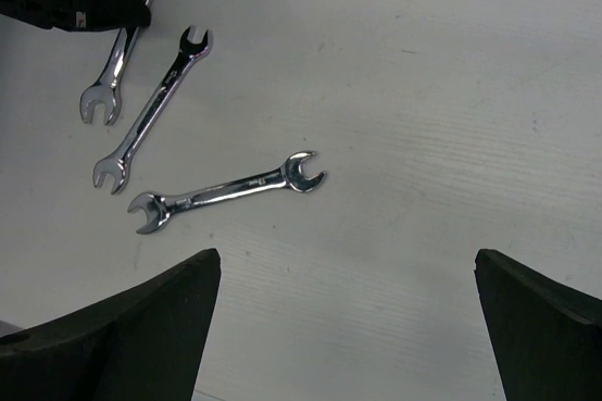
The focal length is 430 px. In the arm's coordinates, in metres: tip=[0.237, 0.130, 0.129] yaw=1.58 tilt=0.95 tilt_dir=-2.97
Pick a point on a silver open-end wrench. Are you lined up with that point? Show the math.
Silver open-end wrench: at (158, 207)
Where the gripper would land, going straight down: (393, 246)
Error right in the image ≈ -0.178 m
Error up in the image ≈ 0.032 m
Image right, in the arm's axes = (cos(yaw), sin(yaw)) = (cos(1.58), sin(1.58)) = (-0.009, 1.000)
Image up, in the arm's axes = (-sin(yaw), cos(yaw)) = (-1.000, -0.009)
Move = error right × image right + error up × image up = -0.178 × (-0.009, 1.000) + 0.032 × (-1.000, -0.009) = (-0.030, -0.178) m
Goal = tip + move = (0.237, 0.130) + (-0.030, -0.178) = (0.207, -0.048) m
Distance to move = √((-0.030)² + (-0.178)²) = 0.181 m
Lined up (within 0.02 m)? 0.181 ≥ 0.02, so no
